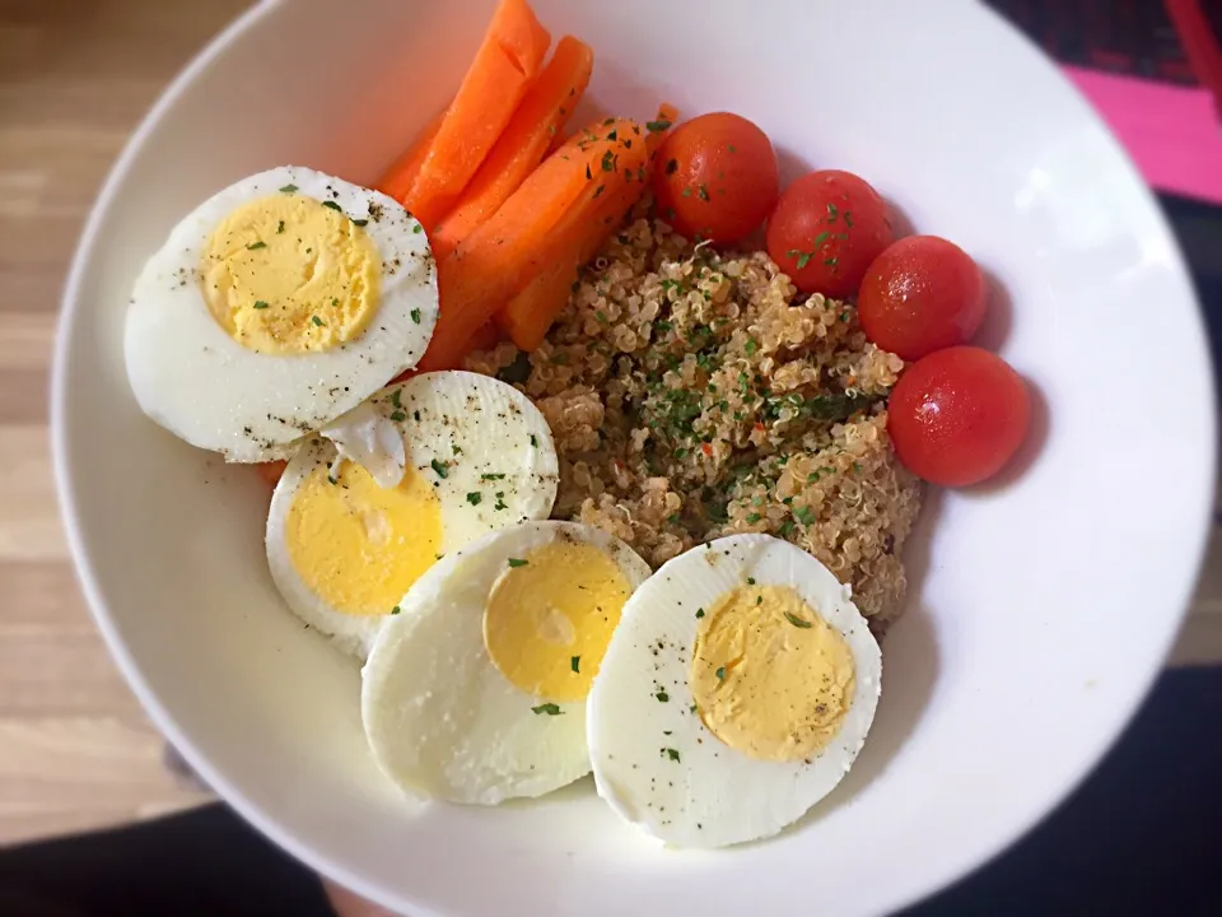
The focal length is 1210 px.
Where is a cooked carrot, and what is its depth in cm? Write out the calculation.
Pixel: (523, 233)
Endpoints: (419, 366), (625, 121)
Apparent size = √((625 - 419)² + (366 - 121)²) = 320 px
Physical size ≈ 5.8 cm
Depth = focal length × physical size / apparent size = 1210 × 5.8 / 320 = 21.9 cm
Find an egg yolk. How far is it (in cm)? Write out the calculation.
Pixel: (290, 275)
Endpoints: (201, 265), (379, 287)
Apparent size = √((379 - 201)² + (287 - 265)²) = 179 px
Physical size ≈ 3.1 cm
Depth = focal length × physical size / apparent size = 1210 × 3.1 / 179 = 21.0 cm
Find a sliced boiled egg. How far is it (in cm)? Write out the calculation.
Pixel: (732, 693)
Endpoints: (646, 831), (814, 558)
Apparent size = √((814 - 646)² + (831 - 558)²) = 321 px
Physical size ≈ 5.3 cm
Depth = focal length × physical size / apparent size = 1210 × 5.3 / 321 = 20.0 cm
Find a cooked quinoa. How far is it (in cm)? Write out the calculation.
Pixel: (719, 410)
Endpoints: (563, 315), (910, 529)
Apparent size = √((910 - 563)² + (529 - 315)²) = 408 px
Physical size ≈ 7.6 cm
Depth = focal length × physical size / apparent size = 1210 × 7.6 / 408 = 22.5 cm
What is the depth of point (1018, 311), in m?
0.223
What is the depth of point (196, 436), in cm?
20.6
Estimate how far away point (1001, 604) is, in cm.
21.3
